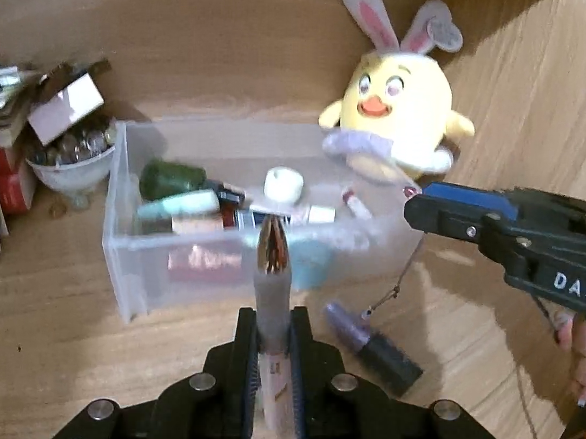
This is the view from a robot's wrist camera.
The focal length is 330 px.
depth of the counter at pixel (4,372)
Approximately 16 centimeters.

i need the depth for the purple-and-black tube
Approximately 21 centimeters.

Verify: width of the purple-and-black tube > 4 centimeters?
Nope.

